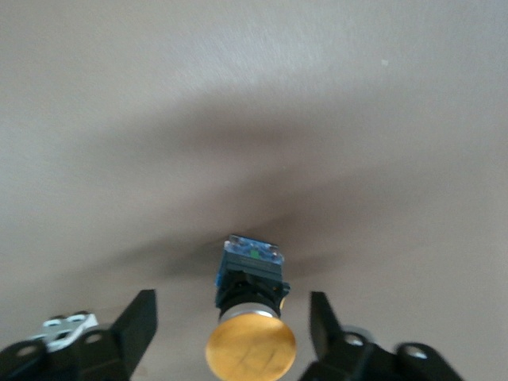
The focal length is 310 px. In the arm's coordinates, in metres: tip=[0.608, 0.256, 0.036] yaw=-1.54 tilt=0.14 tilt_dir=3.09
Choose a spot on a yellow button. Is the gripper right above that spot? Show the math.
Yellow button: pixel (251, 347)
Where the gripper would land: (235, 303)
Error right in the picture ≈ 0.008 m
Error up in the picture ≈ 0.004 m
Picture right, in the arm's axes = (cos(yaw), sin(yaw)) = (cos(-1.54), sin(-1.54)) = (0.031, -1.000)
Picture up, in the arm's axes = (-sin(yaw), cos(yaw)) = (1.000, 0.031)
Move = error right × picture right + error up × picture up = 0.008 × (0.031, -1.000) + 0.004 × (1.000, 0.031) = (0.004, -0.008) m
Target = tip + move = (0.608, 0.256) + (0.004, -0.008) = (0.612, 0.248) m
Length of the move = √(0.004² + (-0.008)²) = 0.009 m
Lined up (within 0.02 m)? 0.009 < 0.02, so yes
